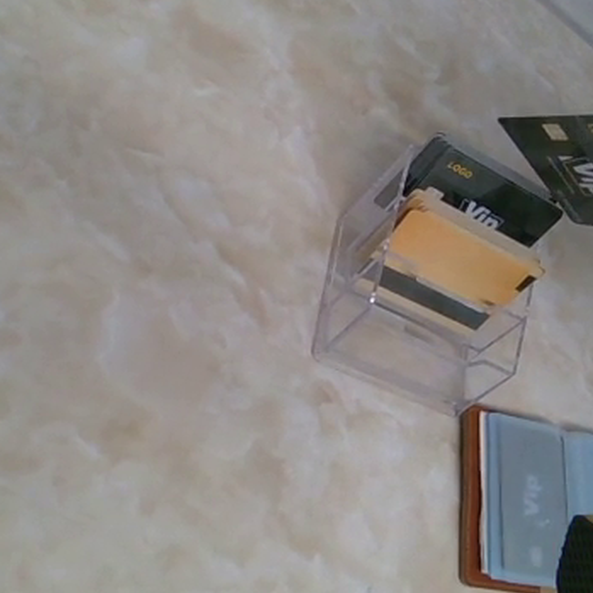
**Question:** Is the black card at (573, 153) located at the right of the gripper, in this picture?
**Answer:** yes

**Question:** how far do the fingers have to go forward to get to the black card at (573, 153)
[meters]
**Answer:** 0.232 meters

